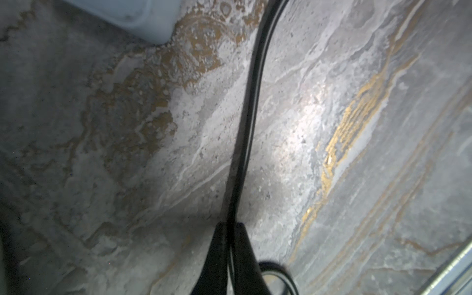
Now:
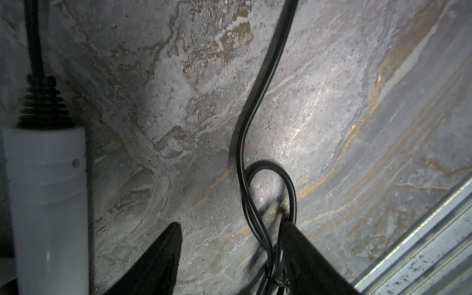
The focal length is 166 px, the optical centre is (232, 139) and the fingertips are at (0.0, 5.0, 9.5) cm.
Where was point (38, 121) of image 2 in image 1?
out of view
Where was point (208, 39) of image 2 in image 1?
[127, 132]
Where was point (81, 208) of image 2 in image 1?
out of view
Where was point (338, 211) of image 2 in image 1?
out of view
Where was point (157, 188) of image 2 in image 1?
[95, 287]
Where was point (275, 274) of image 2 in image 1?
out of view
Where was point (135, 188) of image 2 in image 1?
[69, 289]
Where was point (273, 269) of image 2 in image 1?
out of view
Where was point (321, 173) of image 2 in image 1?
[280, 261]
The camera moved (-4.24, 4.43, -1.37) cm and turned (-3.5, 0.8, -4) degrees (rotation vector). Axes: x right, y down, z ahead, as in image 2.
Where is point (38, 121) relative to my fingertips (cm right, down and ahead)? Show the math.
Match in image 1: out of view, so can't triangulate
Depth by eye ≈ 9.6 cm
Right of the camera ≈ -11.3 cm
Down from the camera ≈ -0.9 cm
Offset = (right, down, depth) - fingertips = (-11.3, -0.9, 9.6) - (0.0, 5.0, 9.5) = (-11.3, -5.9, 0.1) cm
Would closing now pinch that exact spot? no
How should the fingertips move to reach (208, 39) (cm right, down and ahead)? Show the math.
Match in image 1: (127, 132)
Lens distortion: small
Without the rotation = (127, 132) rotated by (3.5, -0.8, 4) degrees = (124, 114)
Shift in x = 124 - 208 = -84 px
Pixels from centre = 124 - 232 = -108 px
Depth = (focal length × move right - pixels from centre × move ahead) / shift = (166 × (-4.24) - (-108) × (-1.37)) / (-84) = (-703.84 - 147.96) / (-84) = -851.8 / (-84) = 10.1 cm
Right of the camera ≈ -1.4 cm
Down from the camera ≈ -5.7 cm
Offset = (right, down, depth) - fingertips = (-1.4, -5.7, 10.1) - (0.0, 5.0, 9.5) = (-1.4, -10.7, 0.6) cm
Would closing now pinch that exact spot? no
